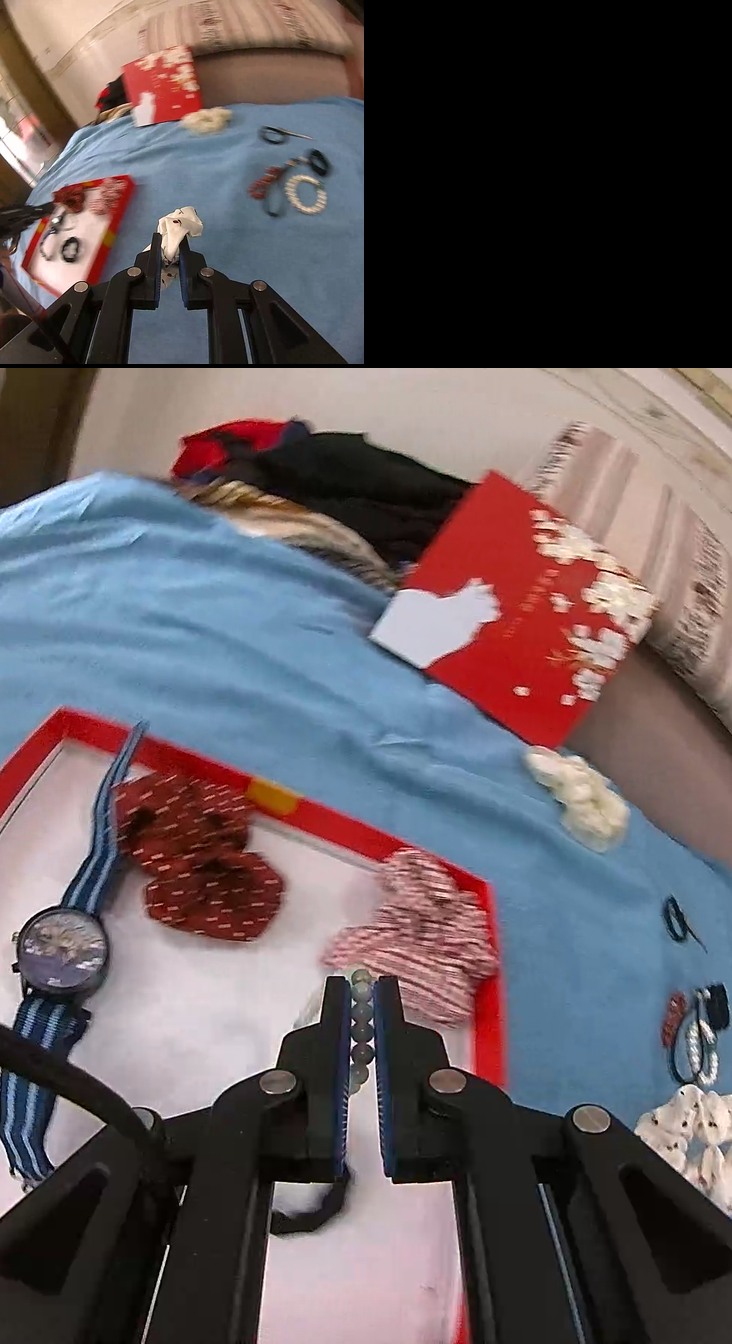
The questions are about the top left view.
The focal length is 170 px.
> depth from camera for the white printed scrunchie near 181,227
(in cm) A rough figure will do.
roughly 12 cm
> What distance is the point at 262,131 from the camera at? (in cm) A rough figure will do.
roughly 33 cm
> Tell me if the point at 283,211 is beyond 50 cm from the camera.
no
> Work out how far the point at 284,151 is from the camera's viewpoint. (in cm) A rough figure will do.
roughly 28 cm
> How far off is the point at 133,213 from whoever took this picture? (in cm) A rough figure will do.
roughly 29 cm
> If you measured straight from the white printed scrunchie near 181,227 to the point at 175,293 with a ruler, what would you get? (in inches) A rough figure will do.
roughly 5 in
